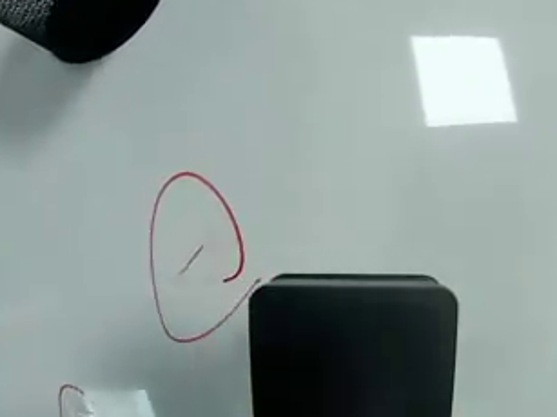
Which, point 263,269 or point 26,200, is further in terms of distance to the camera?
point 26,200

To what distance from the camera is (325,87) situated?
169 millimetres

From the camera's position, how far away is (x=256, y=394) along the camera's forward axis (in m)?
0.081

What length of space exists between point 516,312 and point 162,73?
21.1cm

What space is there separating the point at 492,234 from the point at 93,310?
20.3cm

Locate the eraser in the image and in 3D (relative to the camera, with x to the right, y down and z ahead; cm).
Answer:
(354, 394), at (1.6, 4.1, 7.6)

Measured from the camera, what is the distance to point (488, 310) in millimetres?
155

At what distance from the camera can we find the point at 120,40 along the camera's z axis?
183 millimetres

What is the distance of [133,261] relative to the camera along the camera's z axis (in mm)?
179

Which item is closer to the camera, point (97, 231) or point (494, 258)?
point (494, 258)

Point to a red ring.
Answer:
[195, 256]

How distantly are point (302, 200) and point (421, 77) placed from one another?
0.265ft

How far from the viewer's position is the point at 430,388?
0.242 feet

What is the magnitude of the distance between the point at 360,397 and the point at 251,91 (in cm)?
14.1

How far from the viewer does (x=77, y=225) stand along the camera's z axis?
184 millimetres

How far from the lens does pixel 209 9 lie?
0.587 feet

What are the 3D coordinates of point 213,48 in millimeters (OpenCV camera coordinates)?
(-34, -80, 177)

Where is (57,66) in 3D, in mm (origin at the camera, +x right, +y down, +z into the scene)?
(-134, -91, 191)

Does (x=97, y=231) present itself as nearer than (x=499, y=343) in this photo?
No
